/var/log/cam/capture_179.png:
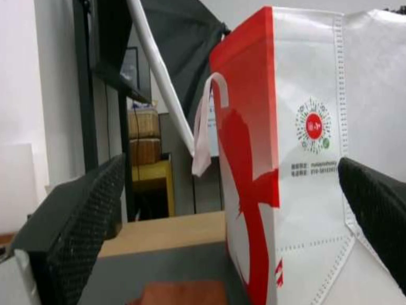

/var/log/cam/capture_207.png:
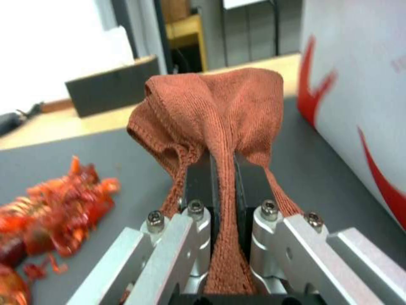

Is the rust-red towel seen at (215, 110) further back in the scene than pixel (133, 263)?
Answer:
Yes.
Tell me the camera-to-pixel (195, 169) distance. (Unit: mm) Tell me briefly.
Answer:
I'd estimate 110mm.
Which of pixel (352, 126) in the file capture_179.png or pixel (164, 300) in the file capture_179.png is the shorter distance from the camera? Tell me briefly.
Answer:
Pixel (352, 126) in the file capture_179.png is closest.
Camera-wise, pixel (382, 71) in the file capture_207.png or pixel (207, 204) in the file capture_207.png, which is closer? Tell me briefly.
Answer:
That would be pixel (207, 204) in the file capture_207.png.
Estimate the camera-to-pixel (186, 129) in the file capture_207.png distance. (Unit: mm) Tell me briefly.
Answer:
142mm.
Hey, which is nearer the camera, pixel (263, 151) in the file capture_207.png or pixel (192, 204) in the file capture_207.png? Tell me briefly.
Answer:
Pixel (192, 204) in the file capture_207.png is in front.
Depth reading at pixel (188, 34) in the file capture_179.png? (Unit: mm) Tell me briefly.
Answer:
Its depth is about 1100mm.
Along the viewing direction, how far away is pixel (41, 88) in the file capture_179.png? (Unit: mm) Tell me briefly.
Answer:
Maybe 871mm.
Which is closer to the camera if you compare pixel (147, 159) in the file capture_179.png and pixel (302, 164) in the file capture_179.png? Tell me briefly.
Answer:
It's pixel (302, 164) in the file capture_179.png.
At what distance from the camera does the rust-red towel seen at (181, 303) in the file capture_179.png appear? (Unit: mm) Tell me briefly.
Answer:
The depth is 353mm.
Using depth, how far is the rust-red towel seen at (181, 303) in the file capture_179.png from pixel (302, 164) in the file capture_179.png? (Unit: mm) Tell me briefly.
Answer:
roughly 217mm
